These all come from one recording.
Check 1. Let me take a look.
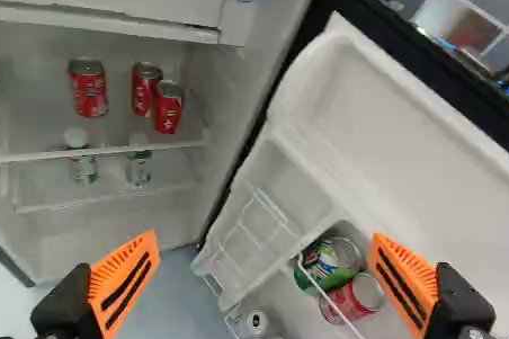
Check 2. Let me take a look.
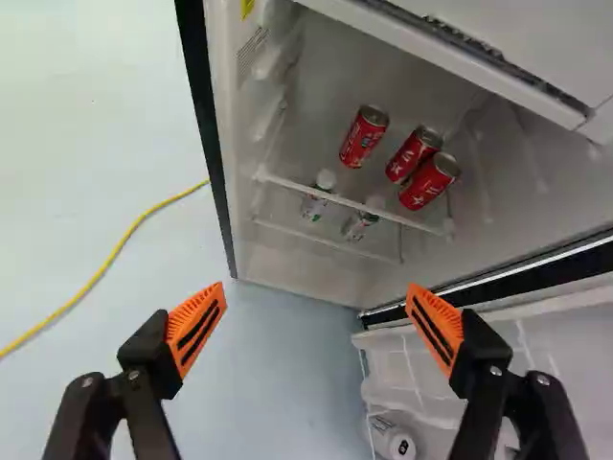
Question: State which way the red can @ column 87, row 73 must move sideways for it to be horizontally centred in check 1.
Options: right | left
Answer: right

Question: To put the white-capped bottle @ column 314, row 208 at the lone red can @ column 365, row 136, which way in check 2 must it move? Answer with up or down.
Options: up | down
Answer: up

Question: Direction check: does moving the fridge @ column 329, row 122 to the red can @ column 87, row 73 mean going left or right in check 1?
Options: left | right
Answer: left

